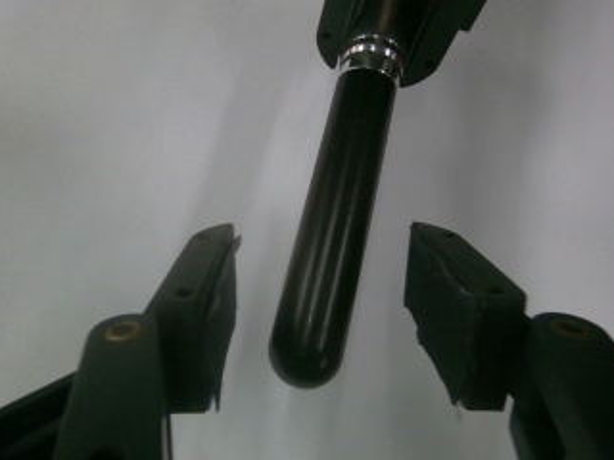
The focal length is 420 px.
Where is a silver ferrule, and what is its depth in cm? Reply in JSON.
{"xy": [371, 52], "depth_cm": 11.1}
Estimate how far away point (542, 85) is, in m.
0.184
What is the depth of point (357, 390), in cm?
14.7
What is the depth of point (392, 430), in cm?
14.5
